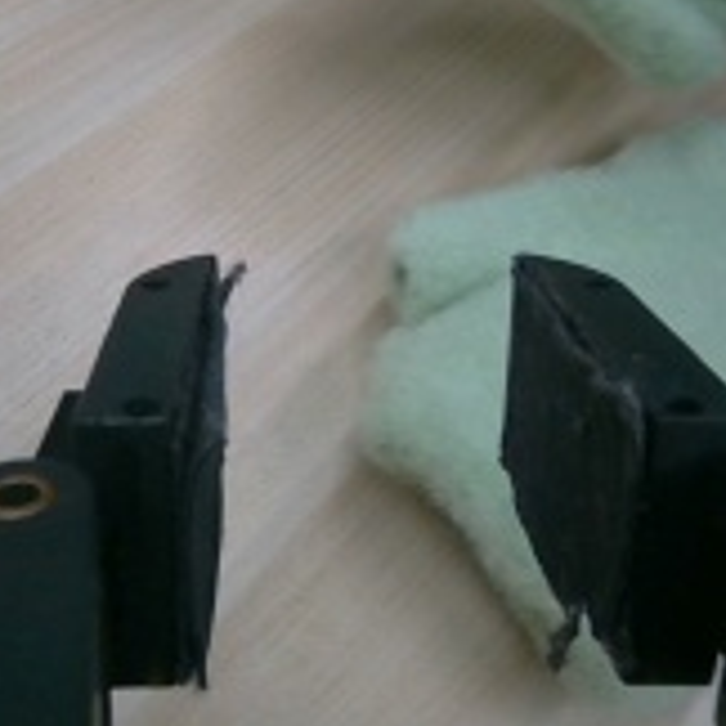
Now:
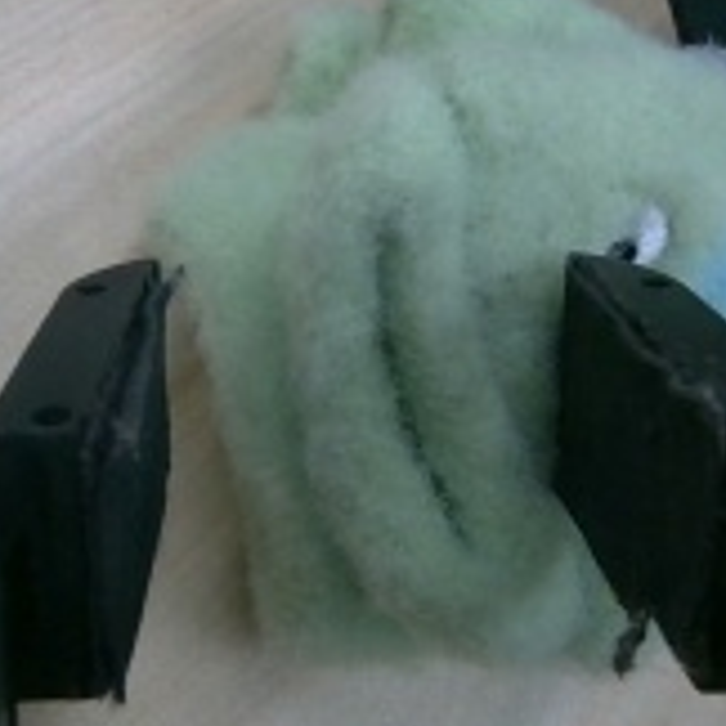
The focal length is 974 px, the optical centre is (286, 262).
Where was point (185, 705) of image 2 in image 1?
[410, 710]
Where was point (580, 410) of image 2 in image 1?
on the gripper
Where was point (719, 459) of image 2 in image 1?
on the gripper
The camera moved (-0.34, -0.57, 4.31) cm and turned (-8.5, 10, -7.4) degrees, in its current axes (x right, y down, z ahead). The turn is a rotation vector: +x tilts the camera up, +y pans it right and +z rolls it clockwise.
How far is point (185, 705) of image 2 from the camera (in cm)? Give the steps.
Match in image 1: (410, 710)
Lens distortion: small
With the camera's turn undone = (410, 710) rotated by (8.5, -10, 7.4) degrees = (191, 545)
Parallax in y = 545 − 705 = -160 px
Pixels from centre = 545 − 262 = 283 px
Depth = (focal length × move down − pixels from centre × move ahead) / parallax = (974 × (-0.57) − 283 × 4.31) / (-160) = (-555.18 − 1219.73) / (-160) = -1774.91 / (-160) = 11.1 cm
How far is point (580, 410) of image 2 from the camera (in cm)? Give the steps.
Match in image 1: it moves with the camera, so can't triangulate
Estimated depth ≈ 9.0 cm
